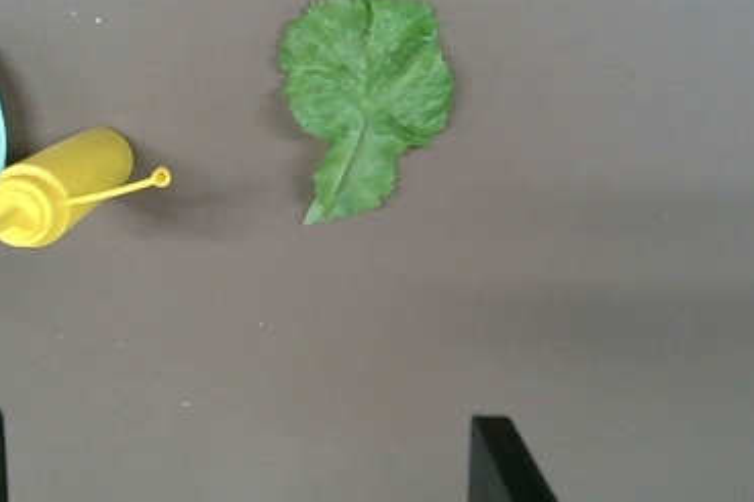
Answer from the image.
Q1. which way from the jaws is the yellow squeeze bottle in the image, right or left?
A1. left

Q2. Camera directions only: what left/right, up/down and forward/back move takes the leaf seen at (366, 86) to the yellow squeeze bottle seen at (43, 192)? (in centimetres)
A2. left by 18.4 cm, down by 6.6 cm, back by 11.2 cm

